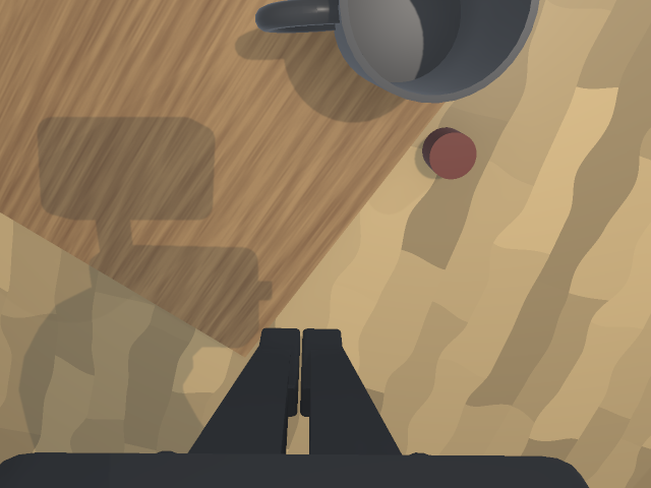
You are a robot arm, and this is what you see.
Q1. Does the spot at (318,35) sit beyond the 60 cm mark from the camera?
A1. no

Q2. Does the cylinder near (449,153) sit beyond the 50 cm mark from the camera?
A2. no

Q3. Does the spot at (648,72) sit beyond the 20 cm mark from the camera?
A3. yes

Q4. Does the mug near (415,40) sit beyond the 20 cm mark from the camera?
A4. yes

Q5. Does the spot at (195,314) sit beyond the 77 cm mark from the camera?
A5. no

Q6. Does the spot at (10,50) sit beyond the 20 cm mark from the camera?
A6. yes

